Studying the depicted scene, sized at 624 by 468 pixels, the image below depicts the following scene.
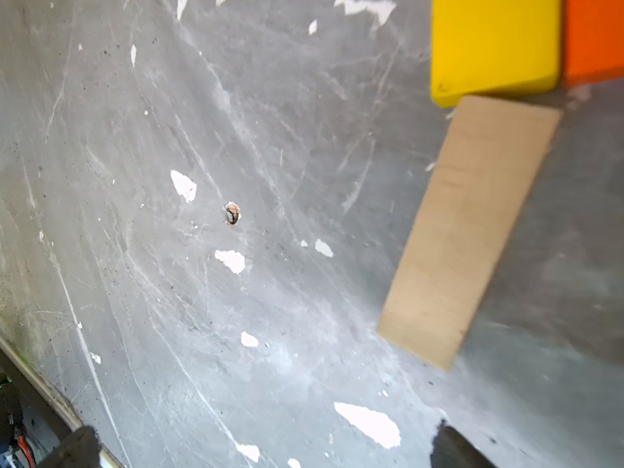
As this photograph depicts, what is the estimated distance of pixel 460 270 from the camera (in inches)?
4.51

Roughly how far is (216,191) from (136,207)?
0.216ft

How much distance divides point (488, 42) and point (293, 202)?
0.267ft

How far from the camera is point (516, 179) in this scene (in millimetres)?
107

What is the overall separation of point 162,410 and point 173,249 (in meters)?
0.094

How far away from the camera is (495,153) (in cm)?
10.9

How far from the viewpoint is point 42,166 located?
253mm

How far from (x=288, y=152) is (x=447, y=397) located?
0.105 meters

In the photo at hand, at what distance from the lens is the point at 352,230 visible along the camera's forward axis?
143 millimetres

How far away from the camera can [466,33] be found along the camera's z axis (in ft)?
0.358

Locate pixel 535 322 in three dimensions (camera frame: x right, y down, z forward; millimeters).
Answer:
(66, 25, 119)

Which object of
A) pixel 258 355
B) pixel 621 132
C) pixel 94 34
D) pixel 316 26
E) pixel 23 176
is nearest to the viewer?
pixel 621 132

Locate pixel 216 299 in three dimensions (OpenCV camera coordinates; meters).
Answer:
(-0.049, 0.031, 0.177)

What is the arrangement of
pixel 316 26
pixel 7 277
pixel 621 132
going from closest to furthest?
pixel 621 132 → pixel 316 26 → pixel 7 277

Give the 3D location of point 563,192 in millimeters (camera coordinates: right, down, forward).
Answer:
(70, -11, 115)

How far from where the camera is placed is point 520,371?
0.122 m

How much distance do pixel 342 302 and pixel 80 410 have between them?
23.9 centimetres

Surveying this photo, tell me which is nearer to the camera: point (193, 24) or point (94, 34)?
point (193, 24)

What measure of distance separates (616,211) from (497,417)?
0.066 metres

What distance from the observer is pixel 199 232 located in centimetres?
18.0

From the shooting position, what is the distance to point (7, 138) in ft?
0.915

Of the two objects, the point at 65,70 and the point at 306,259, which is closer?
the point at 306,259

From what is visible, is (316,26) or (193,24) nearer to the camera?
(316,26)
